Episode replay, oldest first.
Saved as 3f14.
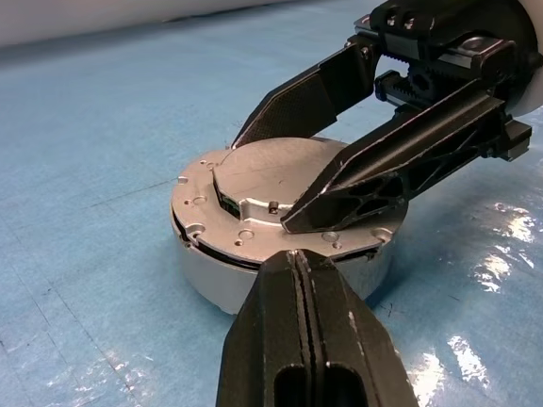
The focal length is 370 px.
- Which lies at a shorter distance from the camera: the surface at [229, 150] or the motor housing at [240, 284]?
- The motor housing at [240, 284]
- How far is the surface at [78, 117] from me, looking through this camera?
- 11.5 in
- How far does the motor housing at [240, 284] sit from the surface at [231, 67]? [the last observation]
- 13.3 in
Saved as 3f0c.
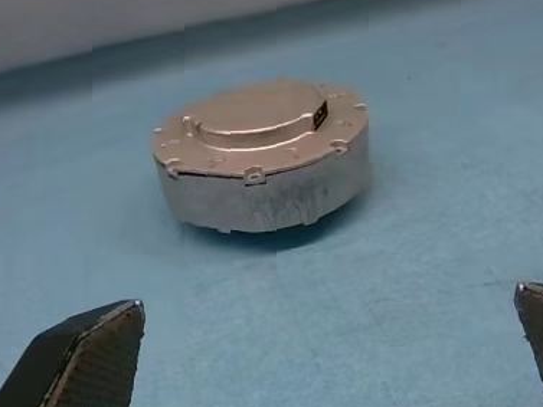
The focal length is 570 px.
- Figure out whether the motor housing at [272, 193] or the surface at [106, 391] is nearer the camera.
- The surface at [106, 391]
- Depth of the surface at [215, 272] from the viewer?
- 10.1 in
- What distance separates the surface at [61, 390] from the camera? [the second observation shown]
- 2.7 in
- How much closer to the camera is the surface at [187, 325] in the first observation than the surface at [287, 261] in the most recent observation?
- 4.6 in
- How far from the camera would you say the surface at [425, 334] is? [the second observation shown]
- 8.2 in
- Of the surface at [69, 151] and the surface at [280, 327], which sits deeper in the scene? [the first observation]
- The surface at [69, 151]
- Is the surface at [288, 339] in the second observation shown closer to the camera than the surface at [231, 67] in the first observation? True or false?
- True
